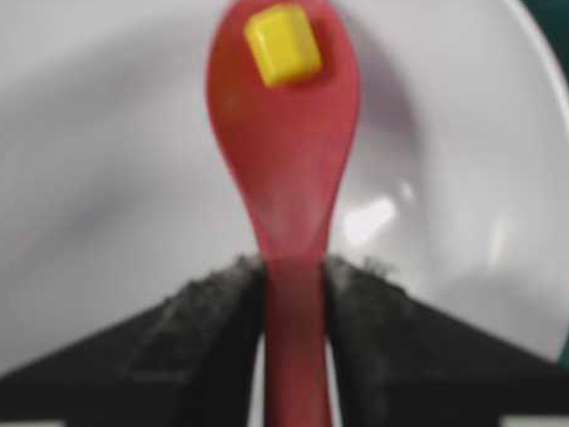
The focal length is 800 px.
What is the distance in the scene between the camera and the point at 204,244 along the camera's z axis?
22.6 centimetres

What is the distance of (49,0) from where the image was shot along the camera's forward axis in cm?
18.4

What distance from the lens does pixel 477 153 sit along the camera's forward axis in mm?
193

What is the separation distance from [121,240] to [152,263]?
11 millimetres

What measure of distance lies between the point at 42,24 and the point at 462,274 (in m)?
0.117

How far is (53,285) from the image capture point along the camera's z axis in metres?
0.207

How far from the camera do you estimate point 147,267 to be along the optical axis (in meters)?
0.222

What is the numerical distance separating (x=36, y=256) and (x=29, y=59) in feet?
0.161

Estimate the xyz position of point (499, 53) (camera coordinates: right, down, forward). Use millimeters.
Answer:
(47, -35, 174)

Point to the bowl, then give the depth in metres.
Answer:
[66,182], 0.210 metres

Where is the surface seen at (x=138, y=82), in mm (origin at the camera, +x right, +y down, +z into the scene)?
(-38, -34, 212)

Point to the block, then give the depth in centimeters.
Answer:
[283, 45], 18.5 centimeters

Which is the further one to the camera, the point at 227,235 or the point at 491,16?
the point at 227,235

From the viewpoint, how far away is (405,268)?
21.3cm

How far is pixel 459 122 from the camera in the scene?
194 millimetres

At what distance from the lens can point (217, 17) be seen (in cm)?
20.3

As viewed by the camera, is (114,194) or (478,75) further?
(114,194)

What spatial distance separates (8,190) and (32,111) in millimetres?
20
